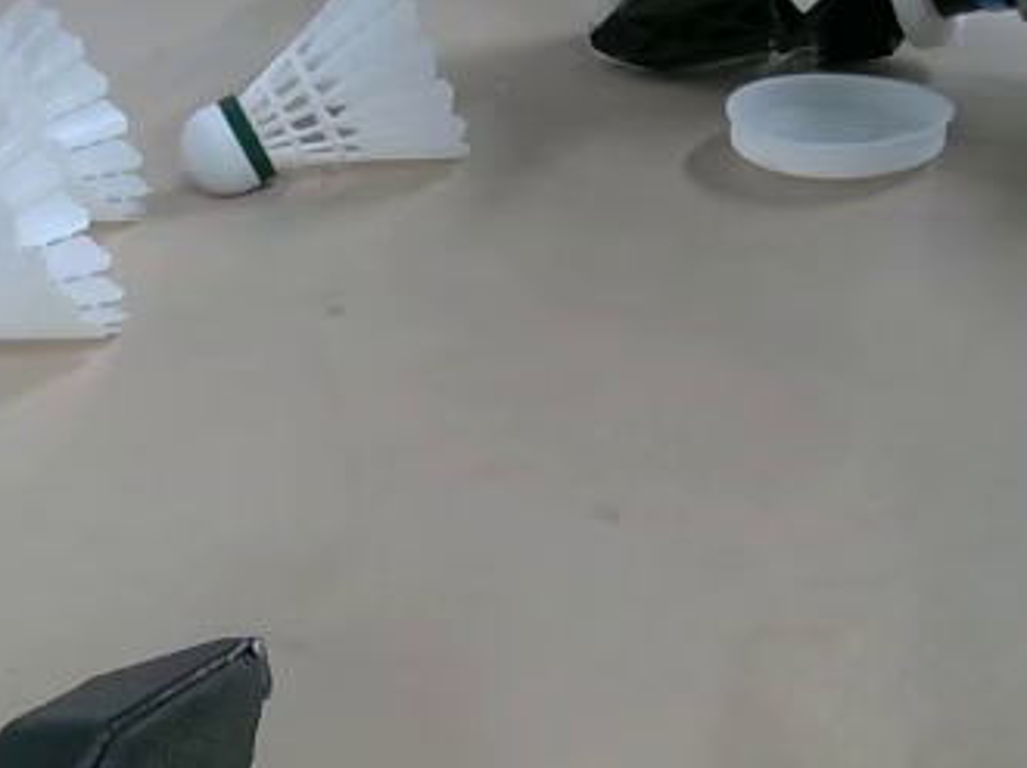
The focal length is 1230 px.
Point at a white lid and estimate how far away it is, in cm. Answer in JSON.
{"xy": [823, 125], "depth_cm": 36.4}
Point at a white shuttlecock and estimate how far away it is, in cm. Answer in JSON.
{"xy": [353, 94], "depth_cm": 36.0}
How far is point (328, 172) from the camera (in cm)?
37.7
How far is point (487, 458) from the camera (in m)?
0.24
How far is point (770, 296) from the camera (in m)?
0.29
